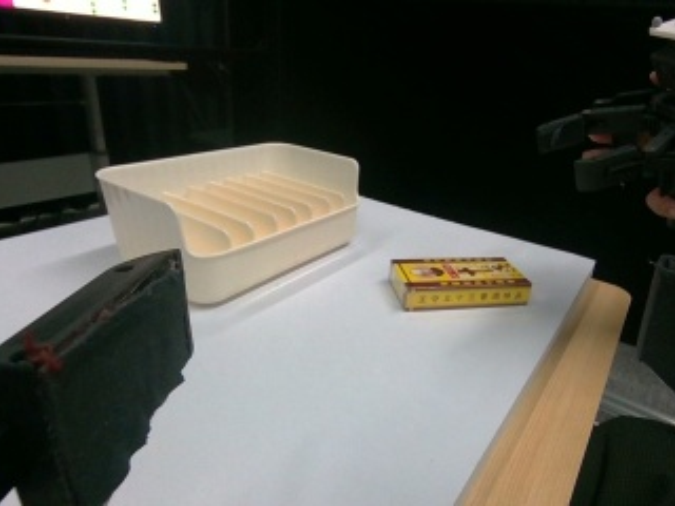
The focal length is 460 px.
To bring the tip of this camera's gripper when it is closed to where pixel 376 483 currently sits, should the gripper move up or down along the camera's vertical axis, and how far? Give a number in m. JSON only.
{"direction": "down", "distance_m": 0.114}

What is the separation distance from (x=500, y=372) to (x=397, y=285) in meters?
0.122

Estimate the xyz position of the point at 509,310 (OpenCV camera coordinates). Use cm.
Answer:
(15.9, 5.3, 41.1)

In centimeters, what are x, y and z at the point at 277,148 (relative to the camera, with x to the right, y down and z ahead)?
(-7.2, -12.8, 56.8)

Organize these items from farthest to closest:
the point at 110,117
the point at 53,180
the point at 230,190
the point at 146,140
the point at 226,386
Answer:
the point at 146,140 > the point at 110,117 > the point at 53,180 > the point at 230,190 > the point at 226,386

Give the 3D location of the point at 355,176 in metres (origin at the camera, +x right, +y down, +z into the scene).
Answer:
(0.021, -0.086, 0.514)

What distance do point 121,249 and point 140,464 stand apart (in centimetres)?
23.7

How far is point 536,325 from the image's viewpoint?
0.391 meters

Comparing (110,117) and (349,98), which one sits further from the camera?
(110,117)

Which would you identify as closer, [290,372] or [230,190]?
[290,372]

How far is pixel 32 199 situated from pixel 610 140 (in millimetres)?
1913

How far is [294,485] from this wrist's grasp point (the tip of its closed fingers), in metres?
0.173

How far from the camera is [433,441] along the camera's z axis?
26.7 cm

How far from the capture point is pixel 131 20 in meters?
1.724

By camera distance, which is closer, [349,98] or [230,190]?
[230,190]

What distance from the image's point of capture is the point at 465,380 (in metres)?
0.319

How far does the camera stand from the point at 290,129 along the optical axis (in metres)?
1.674

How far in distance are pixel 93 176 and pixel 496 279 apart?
184.3 cm

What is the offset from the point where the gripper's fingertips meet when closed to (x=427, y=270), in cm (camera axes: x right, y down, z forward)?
(6.6, 0.9, 30.9)

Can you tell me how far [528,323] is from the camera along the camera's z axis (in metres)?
0.393

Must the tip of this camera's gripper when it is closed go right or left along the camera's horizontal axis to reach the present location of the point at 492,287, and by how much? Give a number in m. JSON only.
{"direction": "right", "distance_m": 0.123}

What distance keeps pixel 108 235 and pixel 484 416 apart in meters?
0.430

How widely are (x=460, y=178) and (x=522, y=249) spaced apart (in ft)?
2.761

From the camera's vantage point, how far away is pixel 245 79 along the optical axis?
1.631 metres

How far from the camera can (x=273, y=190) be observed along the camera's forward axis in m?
0.510

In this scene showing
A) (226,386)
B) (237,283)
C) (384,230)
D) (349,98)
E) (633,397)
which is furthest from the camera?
(349,98)

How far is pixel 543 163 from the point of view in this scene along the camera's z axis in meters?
1.169
